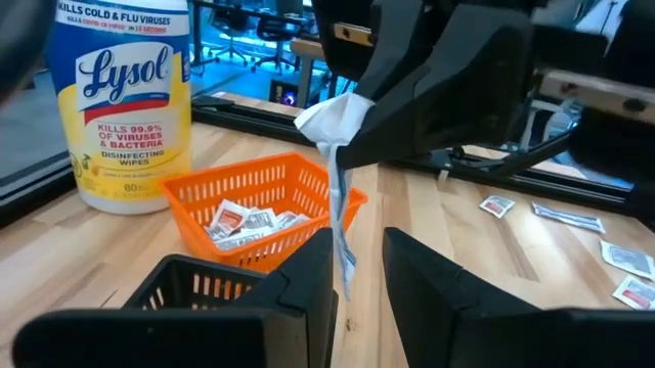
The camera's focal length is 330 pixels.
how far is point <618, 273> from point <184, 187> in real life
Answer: 0.478 m
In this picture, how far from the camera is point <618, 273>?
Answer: 0.375 m
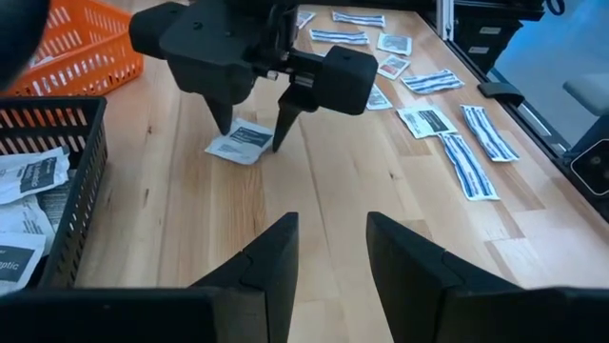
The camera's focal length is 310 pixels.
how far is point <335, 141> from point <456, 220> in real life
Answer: 0.135 m
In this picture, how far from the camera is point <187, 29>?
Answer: 0.178 m
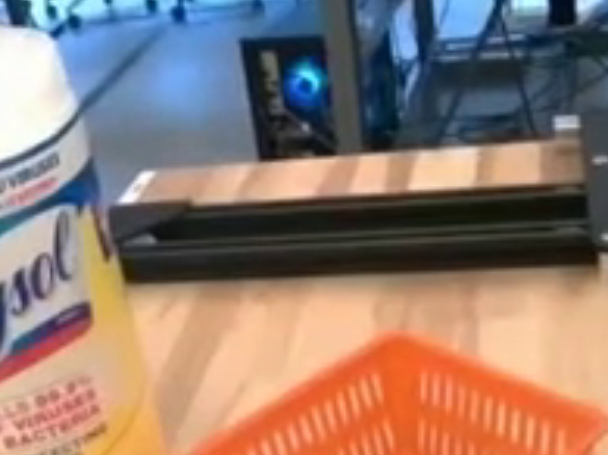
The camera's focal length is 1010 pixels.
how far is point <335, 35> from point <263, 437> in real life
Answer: 1.520 m
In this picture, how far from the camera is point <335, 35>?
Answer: 1.873 m
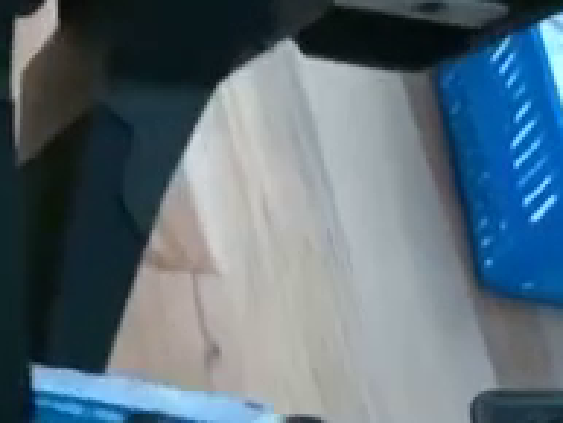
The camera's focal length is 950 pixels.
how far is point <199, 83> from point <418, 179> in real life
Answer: 0.218 m
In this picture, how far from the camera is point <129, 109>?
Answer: 0.118 m
